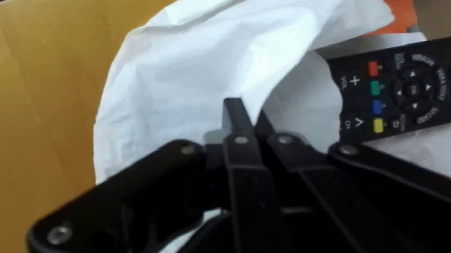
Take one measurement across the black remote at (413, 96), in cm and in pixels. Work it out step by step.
Actual size ≈ 4.9 cm
Edges: (403, 45), (420, 129)
Size in the image = √((420 - 403)² + (129 - 45)²) = 86 px
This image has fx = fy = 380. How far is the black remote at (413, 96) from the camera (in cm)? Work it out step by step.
Depth = focal length × actual size / size in the image = 380 × 4.9 / 86 = 21.7 cm
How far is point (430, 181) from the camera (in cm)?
10.4
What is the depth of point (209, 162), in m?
0.123
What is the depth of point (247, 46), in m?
0.171
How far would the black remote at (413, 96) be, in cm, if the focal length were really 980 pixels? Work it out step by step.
Depth = focal length × actual size / size in the image = 980 × 4.9 / 86 = 55.8 cm
